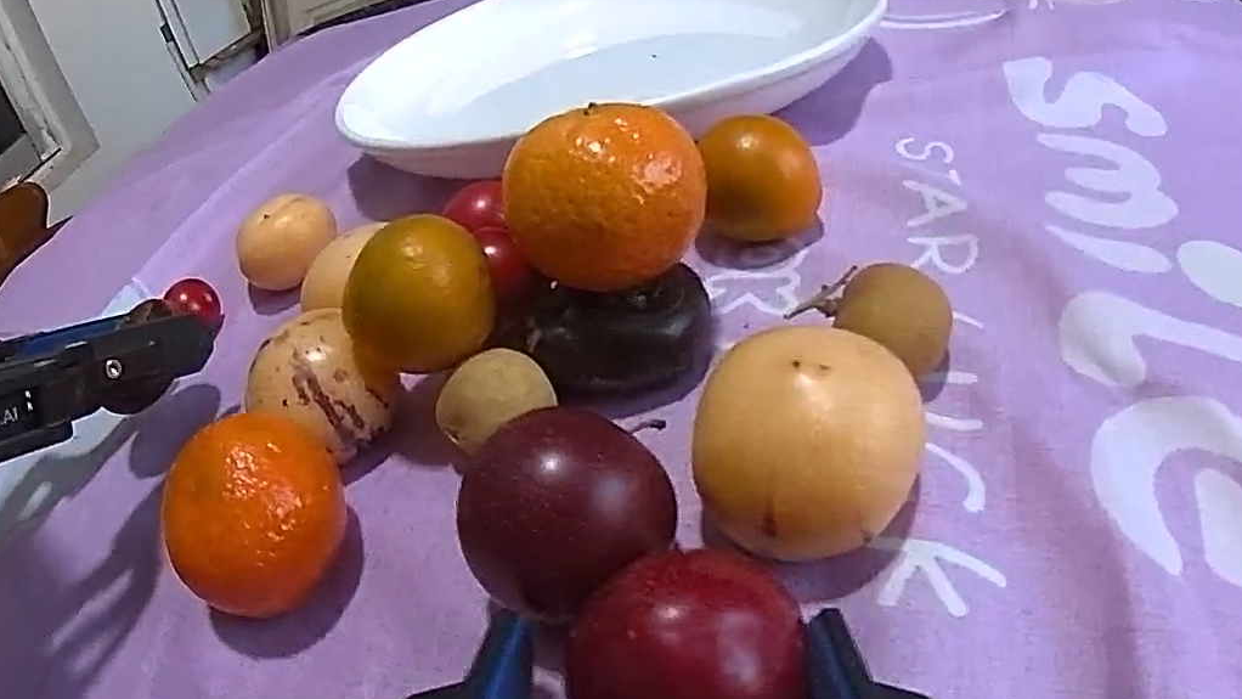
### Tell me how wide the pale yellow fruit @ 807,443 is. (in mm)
It measures about 41 mm.

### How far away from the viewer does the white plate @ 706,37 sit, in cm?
It's 33.7 cm away.

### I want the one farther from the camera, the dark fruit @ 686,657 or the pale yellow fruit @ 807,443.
It's the pale yellow fruit.

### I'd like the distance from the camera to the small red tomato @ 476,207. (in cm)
The depth is 21.5 cm.

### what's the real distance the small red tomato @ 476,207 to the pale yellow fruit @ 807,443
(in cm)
Around 14.2 cm, point to point.

